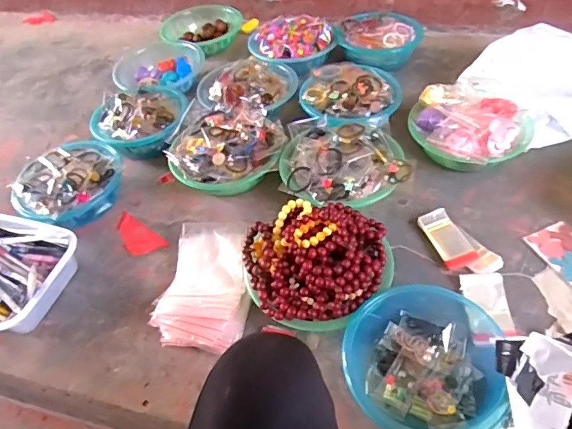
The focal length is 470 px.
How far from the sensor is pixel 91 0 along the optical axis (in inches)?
62.10

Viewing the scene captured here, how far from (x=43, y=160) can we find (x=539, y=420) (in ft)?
3.171

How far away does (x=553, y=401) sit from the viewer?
1.755ft

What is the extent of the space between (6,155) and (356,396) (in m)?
1.011

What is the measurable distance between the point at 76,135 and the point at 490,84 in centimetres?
98.2

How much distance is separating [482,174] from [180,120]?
2.122 feet

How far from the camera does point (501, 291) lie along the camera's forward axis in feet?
2.512

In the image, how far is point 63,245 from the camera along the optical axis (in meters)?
0.846

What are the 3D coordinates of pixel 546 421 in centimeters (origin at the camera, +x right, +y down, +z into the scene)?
(28.2, 22.4, 50.1)

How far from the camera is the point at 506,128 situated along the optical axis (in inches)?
35.17

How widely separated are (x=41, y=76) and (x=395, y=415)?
1.342 m

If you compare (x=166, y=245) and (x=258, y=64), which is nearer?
(x=166, y=245)

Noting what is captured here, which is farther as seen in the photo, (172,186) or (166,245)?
(172,186)

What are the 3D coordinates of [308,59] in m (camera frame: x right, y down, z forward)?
(0.056, -0.393, 1.197)

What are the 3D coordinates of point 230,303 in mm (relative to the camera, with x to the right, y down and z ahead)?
(-91, 145, 758)

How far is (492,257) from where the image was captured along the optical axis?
0.807m

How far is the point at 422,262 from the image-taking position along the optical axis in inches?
32.63

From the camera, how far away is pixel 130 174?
105.6cm

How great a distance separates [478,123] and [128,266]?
73.2 cm

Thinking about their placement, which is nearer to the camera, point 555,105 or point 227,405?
point 227,405

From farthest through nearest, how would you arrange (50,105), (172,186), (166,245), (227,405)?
1. (50,105)
2. (172,186)
3. (166,245)
4. (227,405)

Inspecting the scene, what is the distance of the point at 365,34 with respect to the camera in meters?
1.223

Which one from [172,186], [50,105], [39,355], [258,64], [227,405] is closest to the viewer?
[227,405]
